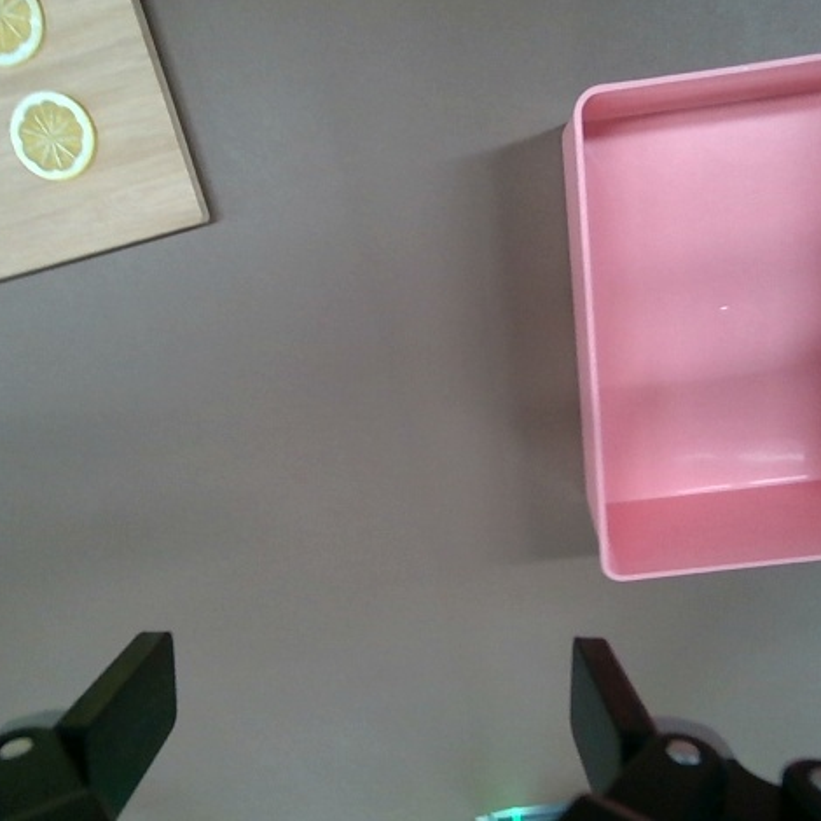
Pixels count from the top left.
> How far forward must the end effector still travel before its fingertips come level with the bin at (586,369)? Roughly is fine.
12 inches.
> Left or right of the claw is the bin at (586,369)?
Right.
